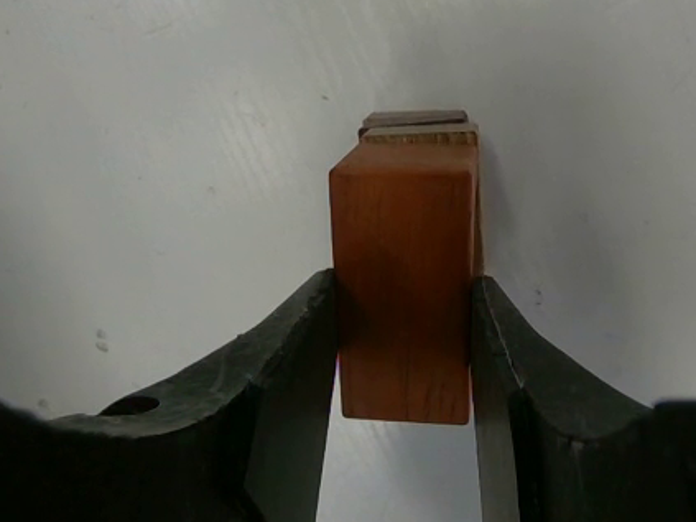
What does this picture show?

A gripper's two dark fingers hold a reddish-brown wooden block, with more wooden pieces visible just behind it, above a pale, lightly marked surface.

Please say distance from gripper finger tip until the point at [402, 226]. Tell me briefly.

roughly 21mm

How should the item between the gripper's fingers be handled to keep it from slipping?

Keep a firm, even grip on its two opposite flat sides and move it slowly.

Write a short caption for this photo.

A wooden block held between two dark gripper fingers.

